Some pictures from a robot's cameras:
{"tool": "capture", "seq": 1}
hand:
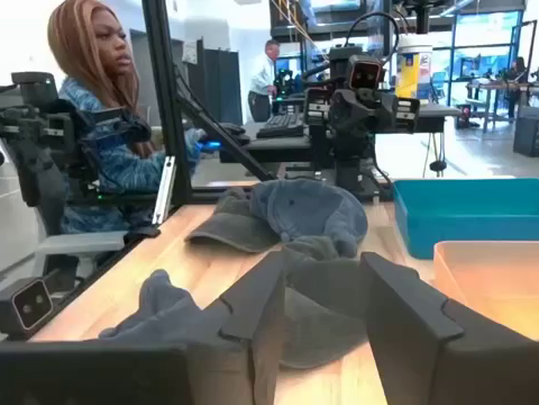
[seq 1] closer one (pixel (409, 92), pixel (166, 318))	Pixel (166, 318)
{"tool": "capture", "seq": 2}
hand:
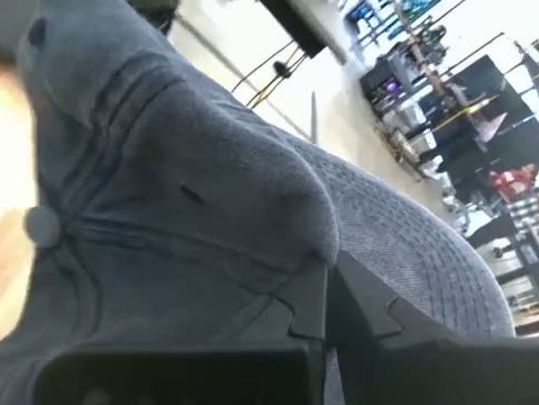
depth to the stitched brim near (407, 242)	0.132 m
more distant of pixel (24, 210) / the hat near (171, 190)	Pixel (24, 210)
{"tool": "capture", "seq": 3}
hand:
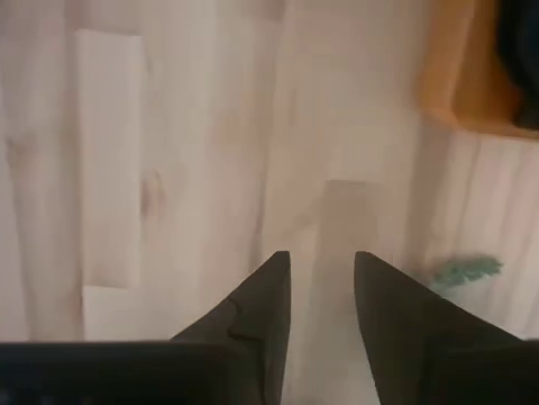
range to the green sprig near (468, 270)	0.302 m
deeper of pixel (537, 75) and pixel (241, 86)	Pixel (241, 86)
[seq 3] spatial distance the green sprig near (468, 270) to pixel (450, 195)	0.070 m
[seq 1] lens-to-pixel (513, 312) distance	0.374 m
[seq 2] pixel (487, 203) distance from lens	3.886 m
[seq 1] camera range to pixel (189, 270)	0.521 m
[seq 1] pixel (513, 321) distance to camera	0.362 m
